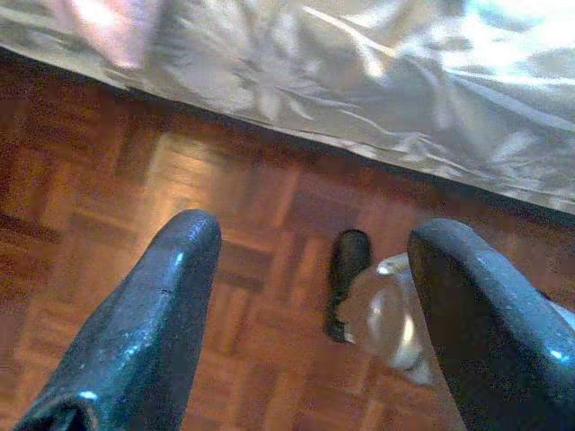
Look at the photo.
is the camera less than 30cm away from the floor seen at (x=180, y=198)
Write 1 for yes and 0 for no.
0
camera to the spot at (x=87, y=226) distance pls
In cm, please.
~68.0cm
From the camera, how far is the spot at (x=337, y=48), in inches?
~11.5in
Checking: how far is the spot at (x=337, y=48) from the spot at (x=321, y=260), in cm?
~45.4cm
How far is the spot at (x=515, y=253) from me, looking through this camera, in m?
~0.692m
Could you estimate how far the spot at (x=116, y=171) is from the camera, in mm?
~681mm
